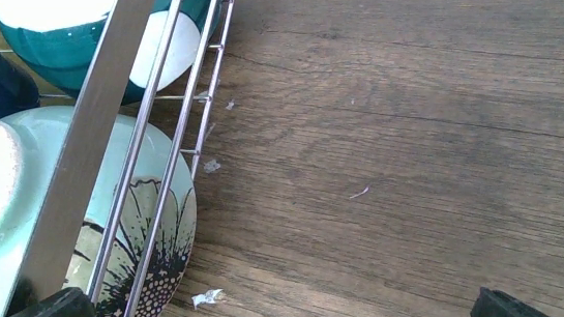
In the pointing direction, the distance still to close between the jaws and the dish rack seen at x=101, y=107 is 3.1 cm.
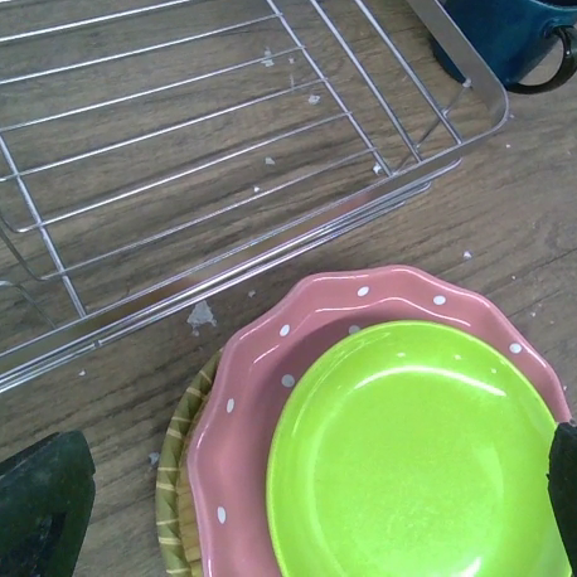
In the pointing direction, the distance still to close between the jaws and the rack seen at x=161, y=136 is 24.8 cm.
